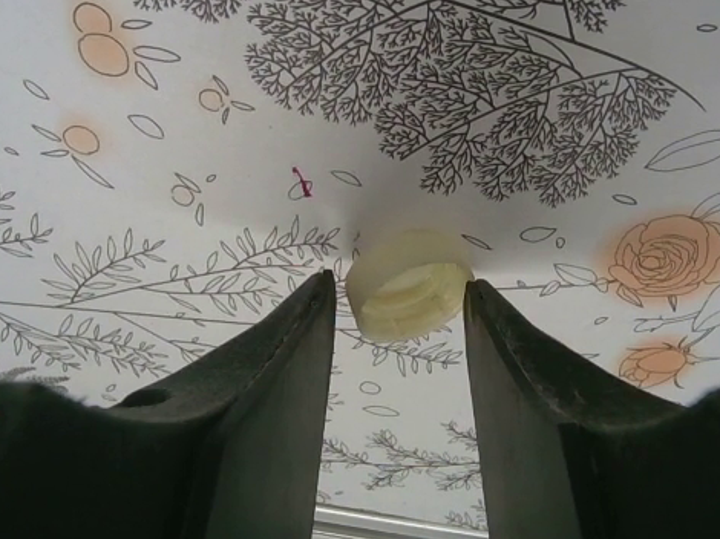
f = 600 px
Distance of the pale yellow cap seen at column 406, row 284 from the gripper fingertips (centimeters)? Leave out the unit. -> 0.4
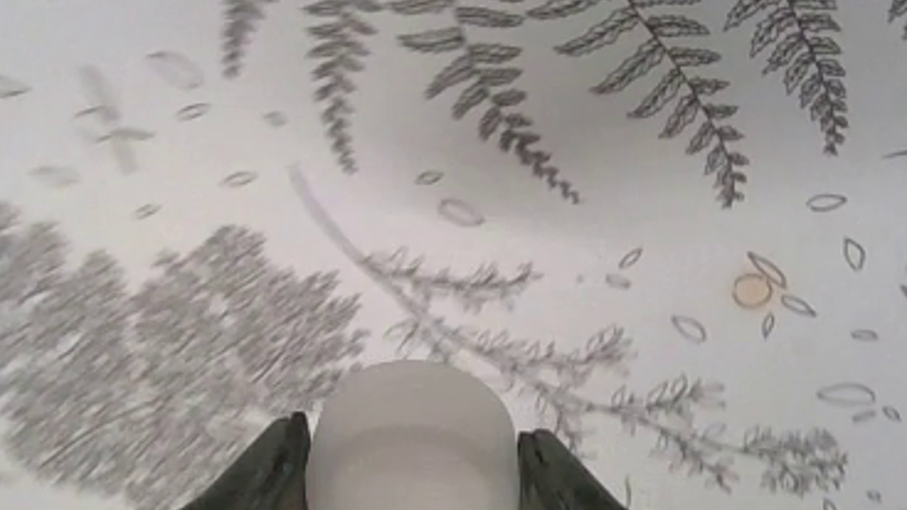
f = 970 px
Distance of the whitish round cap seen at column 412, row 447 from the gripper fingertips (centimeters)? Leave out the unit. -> 1.2
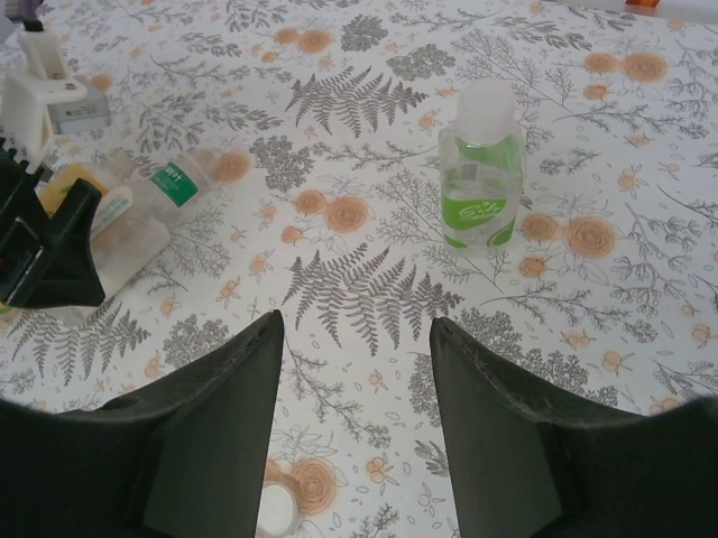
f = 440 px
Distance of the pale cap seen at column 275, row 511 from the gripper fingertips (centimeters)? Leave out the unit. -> 25.4
